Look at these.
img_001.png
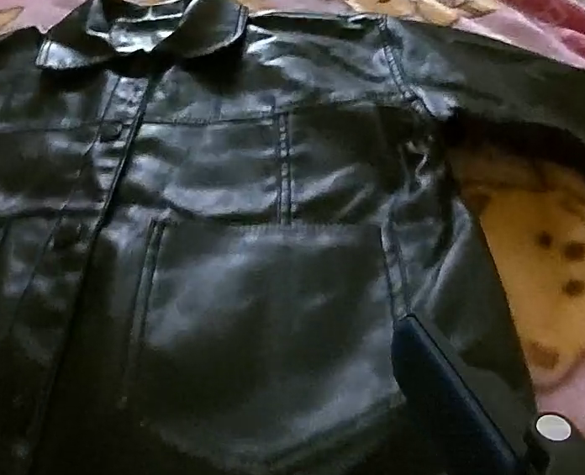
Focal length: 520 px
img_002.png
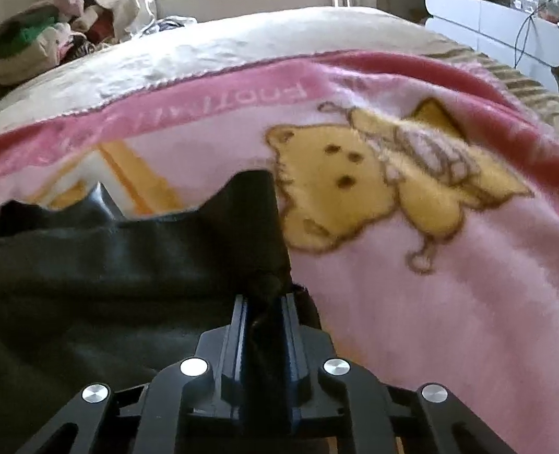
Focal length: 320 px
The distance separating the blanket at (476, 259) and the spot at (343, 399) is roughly 144 millimeters.
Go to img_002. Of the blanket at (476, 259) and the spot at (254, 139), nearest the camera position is the blanket at (476, 259).
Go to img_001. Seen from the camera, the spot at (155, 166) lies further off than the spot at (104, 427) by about 134 millimeters.
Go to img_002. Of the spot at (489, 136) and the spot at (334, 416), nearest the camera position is the spot at (334, 416).
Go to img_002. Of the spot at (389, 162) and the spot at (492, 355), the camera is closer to the spot at (492, 355).
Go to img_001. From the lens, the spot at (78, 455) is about 187 millimeters away.
